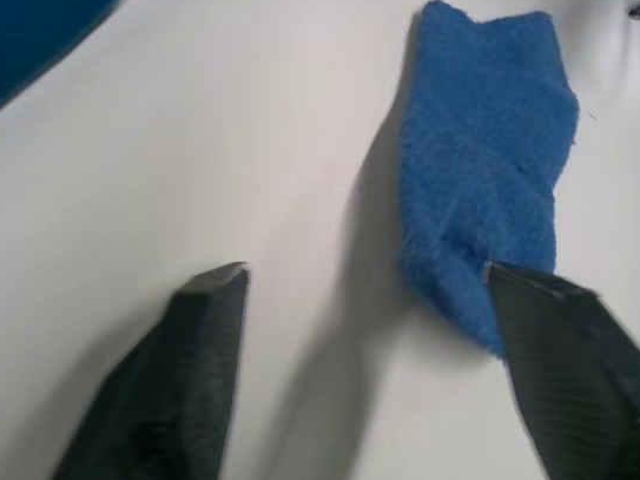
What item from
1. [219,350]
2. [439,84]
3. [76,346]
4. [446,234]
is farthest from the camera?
[439,84]

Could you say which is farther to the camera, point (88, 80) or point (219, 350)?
point (88, 80)

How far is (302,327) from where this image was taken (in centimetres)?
11.6

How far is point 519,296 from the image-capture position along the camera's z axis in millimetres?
83

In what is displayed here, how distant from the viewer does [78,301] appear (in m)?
0.099

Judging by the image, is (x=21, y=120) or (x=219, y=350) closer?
(x=219, y=350)

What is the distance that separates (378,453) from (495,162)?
0.089m

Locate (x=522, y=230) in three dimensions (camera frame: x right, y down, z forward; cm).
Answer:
(5.9, -0.3, 13.4)

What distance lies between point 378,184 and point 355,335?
4.9 centimetres

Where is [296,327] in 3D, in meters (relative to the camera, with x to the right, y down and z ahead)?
(-0.006, 0.021, 0.116)

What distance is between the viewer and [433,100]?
0.527 ft

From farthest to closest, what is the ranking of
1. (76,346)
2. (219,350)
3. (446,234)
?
1. (446,234)
2. (76,346)
3. (219,350)

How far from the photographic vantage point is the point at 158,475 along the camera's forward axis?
6.0 centimetres

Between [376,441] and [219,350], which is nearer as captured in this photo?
[219,350]

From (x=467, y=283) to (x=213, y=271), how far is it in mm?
63

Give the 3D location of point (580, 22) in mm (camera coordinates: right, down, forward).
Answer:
(145, -121, 252)

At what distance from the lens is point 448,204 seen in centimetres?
12.3

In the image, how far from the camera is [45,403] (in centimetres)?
9.0

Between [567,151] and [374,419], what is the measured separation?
0.130 metres

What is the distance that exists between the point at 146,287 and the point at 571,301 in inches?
3.34

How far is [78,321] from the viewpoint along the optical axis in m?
0.098

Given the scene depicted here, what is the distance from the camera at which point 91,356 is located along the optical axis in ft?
0.316

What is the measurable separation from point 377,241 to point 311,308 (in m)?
0.031
